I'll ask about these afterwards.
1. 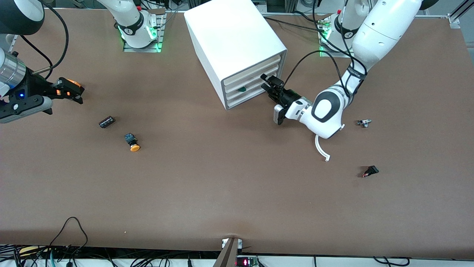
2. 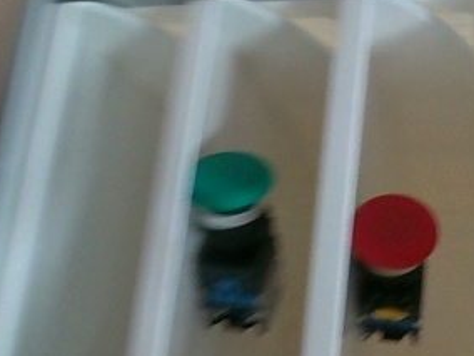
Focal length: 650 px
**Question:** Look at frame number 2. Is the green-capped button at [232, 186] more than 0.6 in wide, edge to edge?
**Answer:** Yes.

